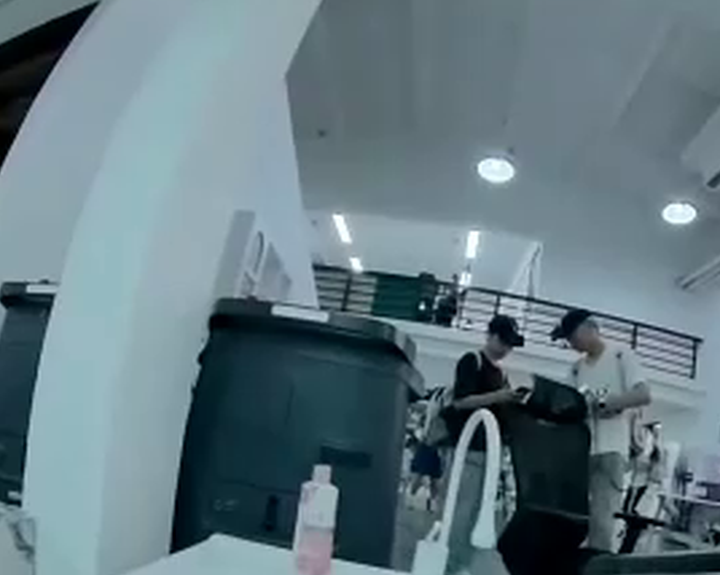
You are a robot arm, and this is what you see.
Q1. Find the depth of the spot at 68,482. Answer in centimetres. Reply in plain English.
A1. The depth is 60 cm.

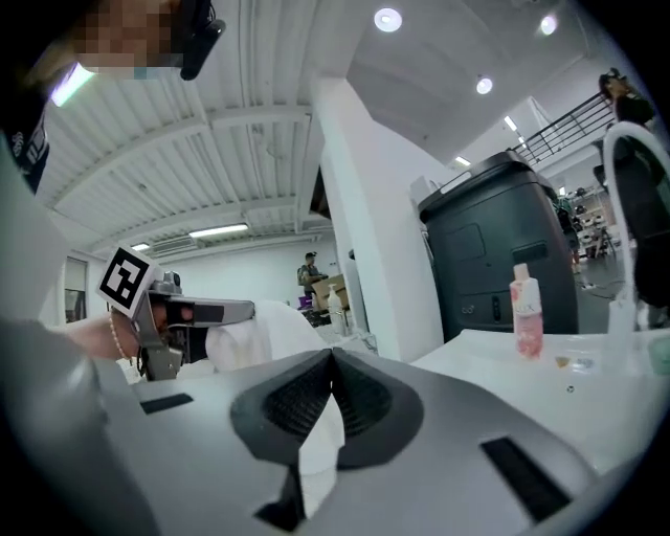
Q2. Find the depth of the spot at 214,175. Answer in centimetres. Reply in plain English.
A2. The depth is 175 cm.

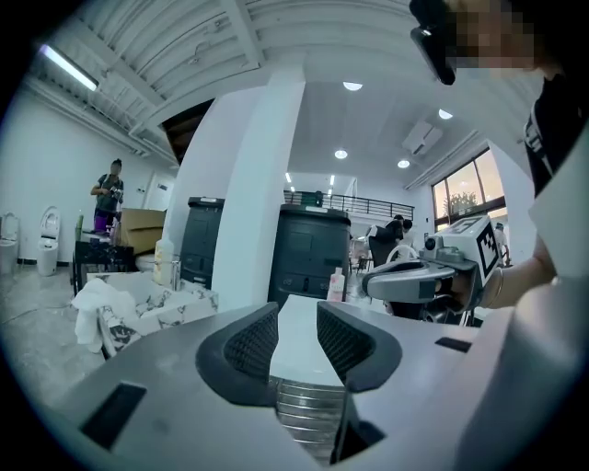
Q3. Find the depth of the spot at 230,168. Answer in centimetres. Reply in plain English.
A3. The depth is 103 cm.

